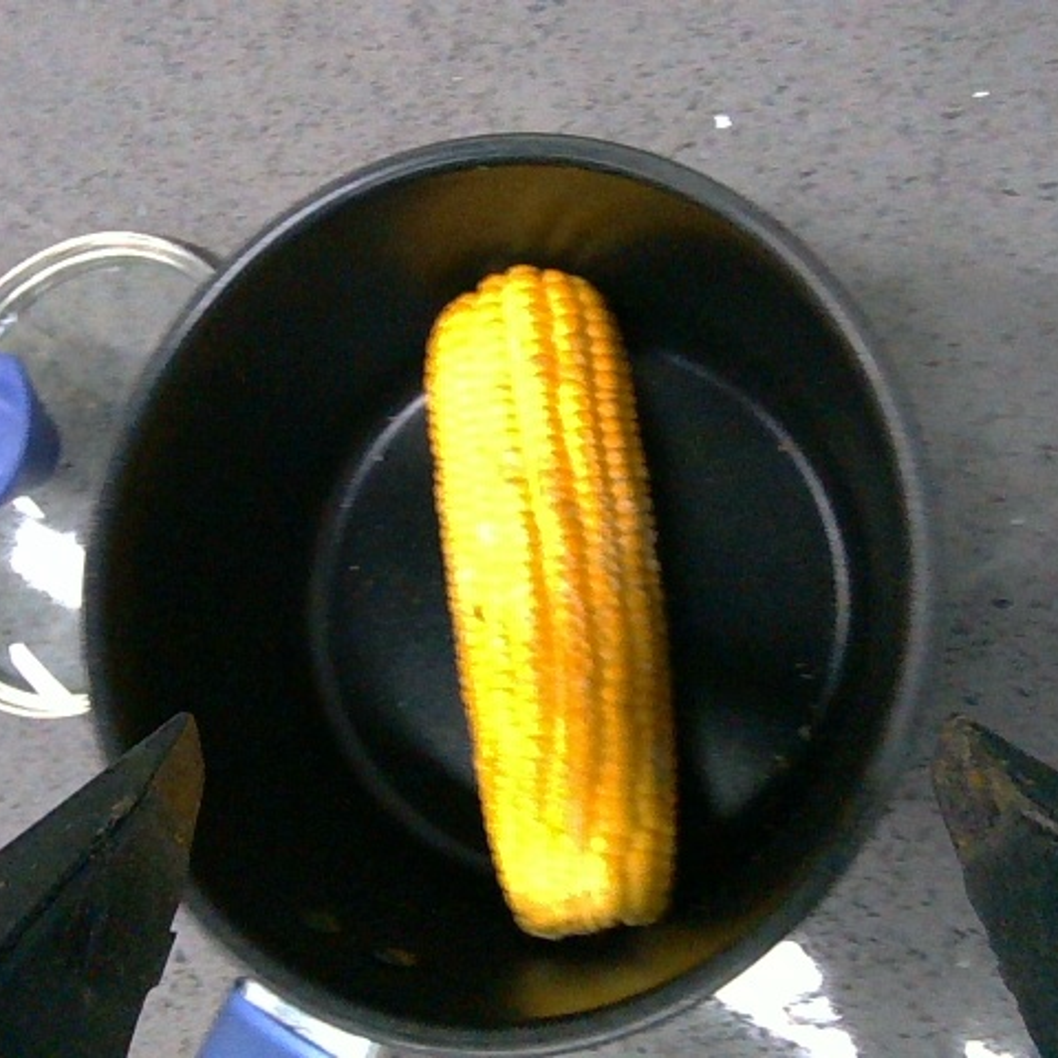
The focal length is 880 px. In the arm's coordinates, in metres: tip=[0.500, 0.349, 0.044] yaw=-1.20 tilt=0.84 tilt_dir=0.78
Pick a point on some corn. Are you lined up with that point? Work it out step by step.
Corn: at (536, 450)
Going straight down, the gripper lands at: (718, 745)
Error right in the picture: about -0.031 m
Error up in the picture: about 0.065 m
Picture right, in the arm's axes = (cos(yaw), sin(yaw)) = (cos(-1.20), sin(-1.20)) = (0.362, -0.932)
Picture up, in the arm's axes = (-sin(yaw), cos(yaw)) = (0.932, 0.362)
Move = error right * picture right + error up * picture up = -0.031 * (0.362, -0.932) + 0.065 * (0.932, 0.362) = (0.049, 0.052) m
New position = tip + move = (0.500, 0.349) + (0.049, 0.052) = (0.549, 0.401) m
Distance to move = sqrt(0.049^2 + 0.052^2) = 0.071 m
Lined up (within 0.02 m)? 0.071 >= 0.02, so no
